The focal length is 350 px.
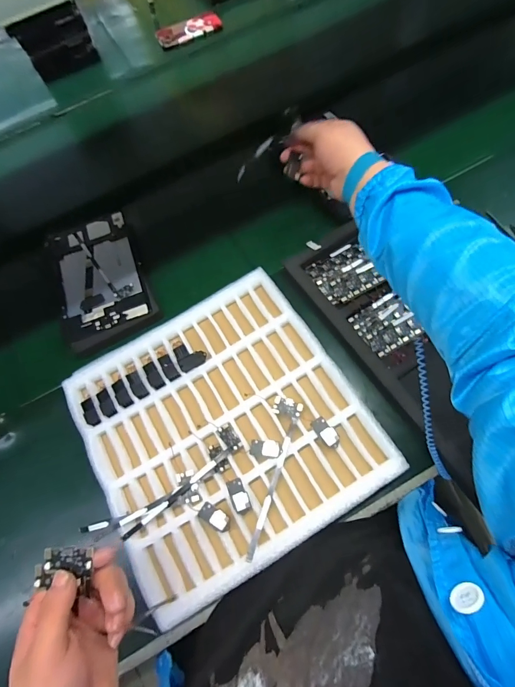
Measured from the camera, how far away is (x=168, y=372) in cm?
49.2

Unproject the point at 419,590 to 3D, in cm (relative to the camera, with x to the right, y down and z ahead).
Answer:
(11.8, 18.0, 25.3)

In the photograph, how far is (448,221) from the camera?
1.114 ft

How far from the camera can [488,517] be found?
0.264 metres

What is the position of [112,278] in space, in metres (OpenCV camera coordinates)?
(-0.258, -0.116, 0.614)

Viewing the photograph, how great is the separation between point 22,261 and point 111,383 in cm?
66.4

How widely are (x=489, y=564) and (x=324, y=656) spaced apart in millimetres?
132

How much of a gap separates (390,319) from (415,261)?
7.67 inches

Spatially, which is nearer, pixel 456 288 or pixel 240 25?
pixel 456 288

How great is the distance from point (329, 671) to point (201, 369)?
13.45 inches

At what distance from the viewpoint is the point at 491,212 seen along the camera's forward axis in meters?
0.599

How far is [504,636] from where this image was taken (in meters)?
0.183

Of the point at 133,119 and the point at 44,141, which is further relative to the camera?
the point at 133,119

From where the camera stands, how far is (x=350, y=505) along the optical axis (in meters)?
0.408

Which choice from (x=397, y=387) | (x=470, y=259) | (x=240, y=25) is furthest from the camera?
(x=240, y=25)

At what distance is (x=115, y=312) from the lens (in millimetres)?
584

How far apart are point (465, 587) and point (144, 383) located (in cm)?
41.0

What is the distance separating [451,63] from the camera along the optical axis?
2.561 feet

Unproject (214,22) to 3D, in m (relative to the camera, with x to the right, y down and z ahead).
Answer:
(-0.110, -0.826, 0.888)

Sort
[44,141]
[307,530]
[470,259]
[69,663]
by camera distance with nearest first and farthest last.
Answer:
[69,663], [470,259], [307,530], [44,141]

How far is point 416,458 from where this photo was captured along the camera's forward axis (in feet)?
1.576

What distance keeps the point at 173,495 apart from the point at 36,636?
7.12 inches

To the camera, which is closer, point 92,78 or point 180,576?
point 180,576
